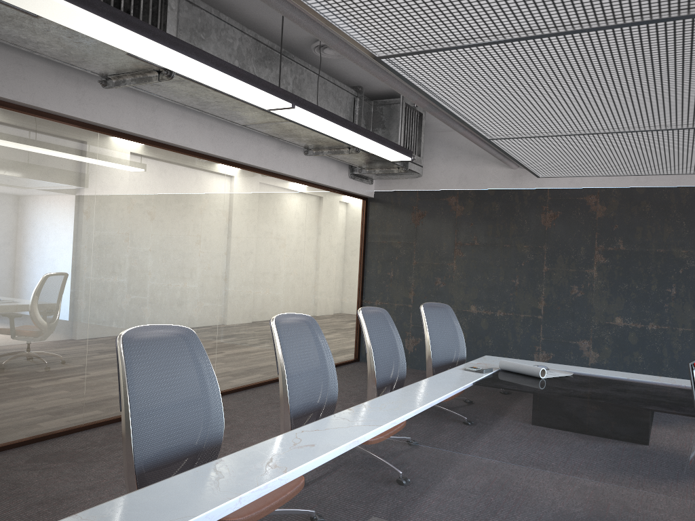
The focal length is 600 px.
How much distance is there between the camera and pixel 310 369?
10.2ft

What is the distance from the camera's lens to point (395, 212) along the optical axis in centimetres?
873

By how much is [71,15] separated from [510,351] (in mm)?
6633

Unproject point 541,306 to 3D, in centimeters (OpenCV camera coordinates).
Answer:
(249, 59, 770)

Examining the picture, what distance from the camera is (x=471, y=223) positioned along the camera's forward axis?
8.18 meters

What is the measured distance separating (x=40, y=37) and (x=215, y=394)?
8.11 feet

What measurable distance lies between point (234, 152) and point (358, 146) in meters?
1.59

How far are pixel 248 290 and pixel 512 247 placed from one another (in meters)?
3.53

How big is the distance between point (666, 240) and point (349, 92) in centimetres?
409

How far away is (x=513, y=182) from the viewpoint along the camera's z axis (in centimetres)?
792

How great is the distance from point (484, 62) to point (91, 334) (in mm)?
3813

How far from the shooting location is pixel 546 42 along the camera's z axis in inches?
88.6

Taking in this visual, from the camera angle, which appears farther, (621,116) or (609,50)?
(621,116)

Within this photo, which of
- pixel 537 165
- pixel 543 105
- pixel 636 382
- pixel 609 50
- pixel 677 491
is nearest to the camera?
pixel 677 491

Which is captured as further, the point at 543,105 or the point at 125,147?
the point at 125,147

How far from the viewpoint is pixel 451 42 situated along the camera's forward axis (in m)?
2.29

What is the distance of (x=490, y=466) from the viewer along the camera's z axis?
7.11 ft

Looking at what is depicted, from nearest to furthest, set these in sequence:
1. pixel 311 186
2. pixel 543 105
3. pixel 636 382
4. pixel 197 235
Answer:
pixel 543 105, pixel 636 382, pixel 197 235, pixel 311 186

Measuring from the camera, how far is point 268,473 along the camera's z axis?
197 centimetres

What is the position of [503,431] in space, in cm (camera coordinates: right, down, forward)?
(68, 75, 264)

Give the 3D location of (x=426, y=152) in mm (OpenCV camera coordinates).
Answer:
(1120, -1533, 8525)

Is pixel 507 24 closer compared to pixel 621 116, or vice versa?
pixel 507 24

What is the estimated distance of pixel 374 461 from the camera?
2151 millimetres
